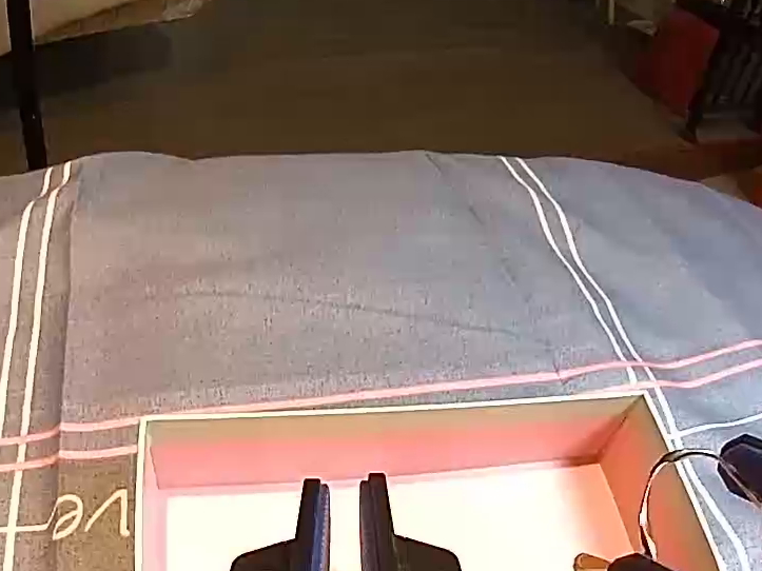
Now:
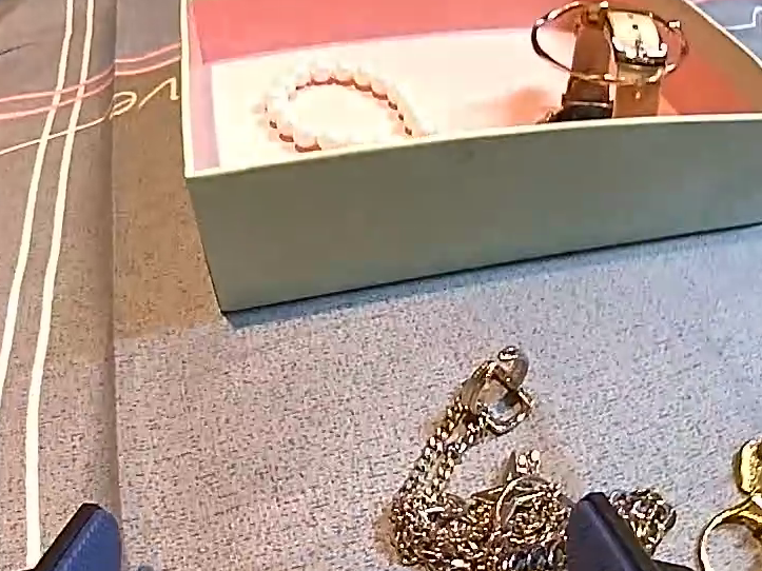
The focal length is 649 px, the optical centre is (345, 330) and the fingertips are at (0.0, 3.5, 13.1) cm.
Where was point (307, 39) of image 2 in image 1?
[276, 477]
